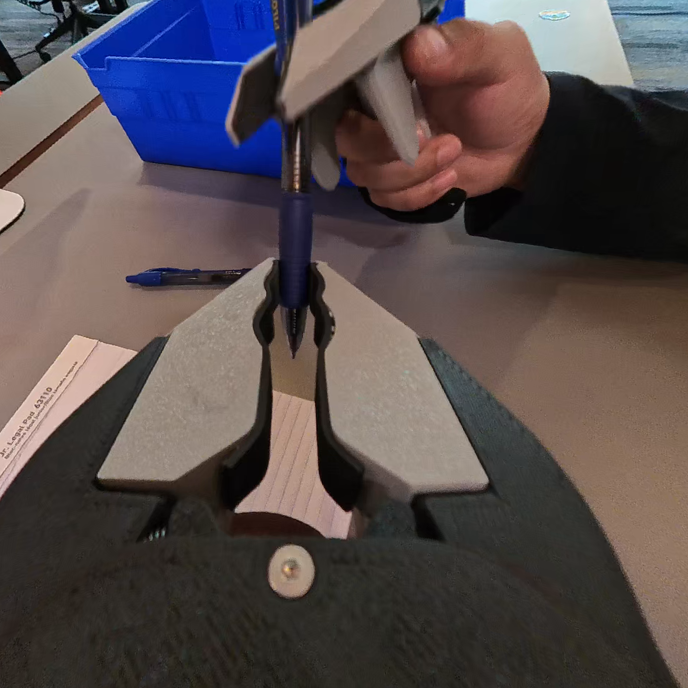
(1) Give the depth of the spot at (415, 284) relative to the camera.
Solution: Around 27.3 cm
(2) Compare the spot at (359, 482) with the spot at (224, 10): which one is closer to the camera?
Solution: The spot at (359, 482)
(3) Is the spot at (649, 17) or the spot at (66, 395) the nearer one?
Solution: The spot at (66, 395)
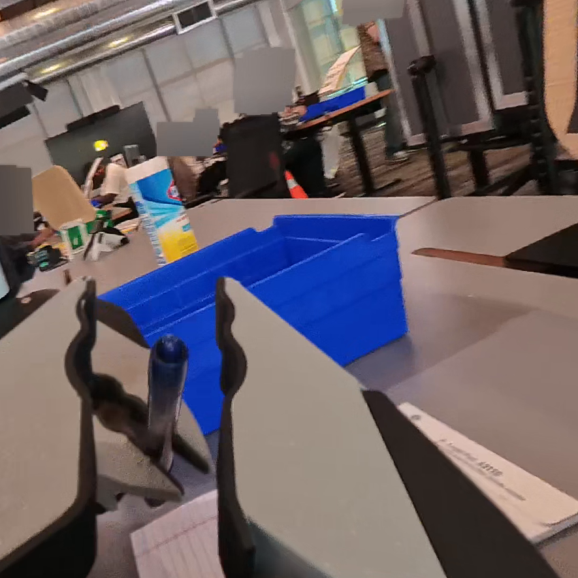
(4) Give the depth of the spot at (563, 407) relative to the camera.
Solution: Around 34.5 cm
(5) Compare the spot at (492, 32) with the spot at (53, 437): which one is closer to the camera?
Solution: The spot at (53, 437)
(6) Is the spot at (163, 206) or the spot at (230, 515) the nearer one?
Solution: The spot at (230, 515)
